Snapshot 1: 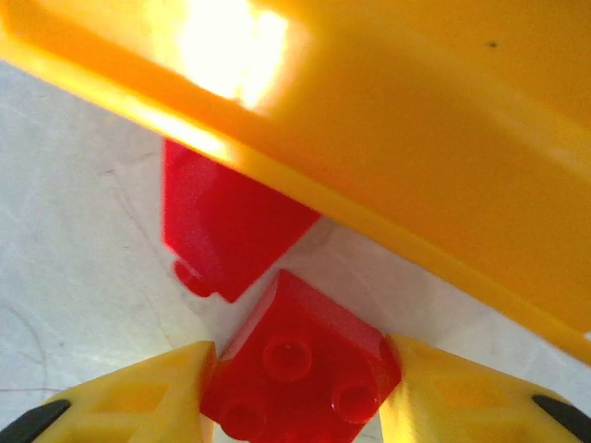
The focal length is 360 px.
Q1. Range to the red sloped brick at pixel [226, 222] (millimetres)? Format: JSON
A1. {"value_mm": 59}

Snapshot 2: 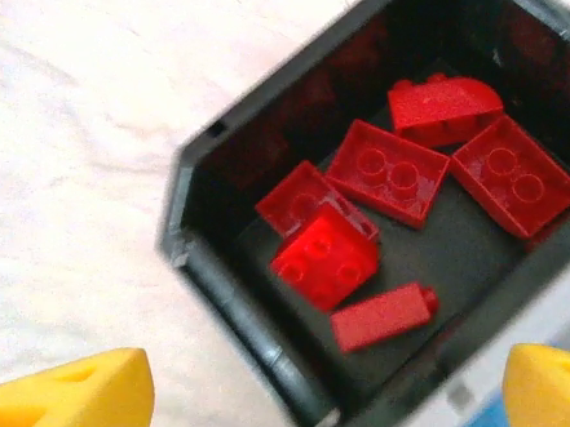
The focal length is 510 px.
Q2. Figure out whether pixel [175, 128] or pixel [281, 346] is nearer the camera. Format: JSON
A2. {"value": "pixel [281, 346]"}

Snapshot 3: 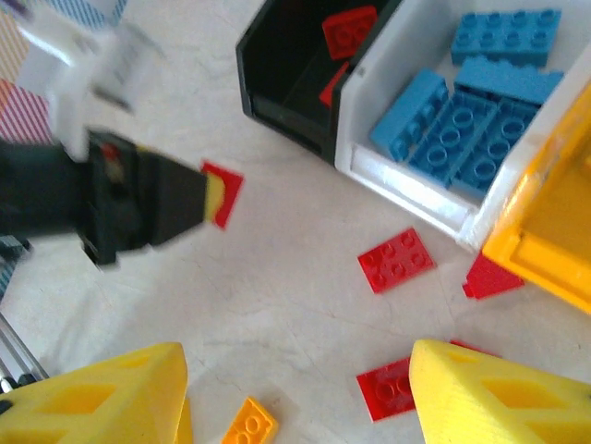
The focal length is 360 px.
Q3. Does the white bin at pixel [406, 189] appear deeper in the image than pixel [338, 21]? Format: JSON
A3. {"value": false}

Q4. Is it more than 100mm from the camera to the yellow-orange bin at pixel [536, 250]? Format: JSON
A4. {"value": true}

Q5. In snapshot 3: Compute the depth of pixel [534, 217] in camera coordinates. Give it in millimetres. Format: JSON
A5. {"value_mm": 236}

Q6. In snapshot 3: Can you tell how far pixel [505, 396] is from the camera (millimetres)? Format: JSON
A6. {"value_mm": 71}

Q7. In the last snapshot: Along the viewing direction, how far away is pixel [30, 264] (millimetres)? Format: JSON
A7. {"value_mm": 562}

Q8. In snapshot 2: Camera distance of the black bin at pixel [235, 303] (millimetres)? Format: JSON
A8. {"value_mm": 209}

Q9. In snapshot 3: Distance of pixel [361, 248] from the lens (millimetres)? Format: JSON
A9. {"value_mm": 301}

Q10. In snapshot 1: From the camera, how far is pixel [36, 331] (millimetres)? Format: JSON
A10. {"value_mm": 96}

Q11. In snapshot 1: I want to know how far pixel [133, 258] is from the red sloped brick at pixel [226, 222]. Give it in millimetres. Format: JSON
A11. {"value_mm": 46}

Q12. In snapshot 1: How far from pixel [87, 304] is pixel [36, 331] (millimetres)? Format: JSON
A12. {"value_mm": 16}

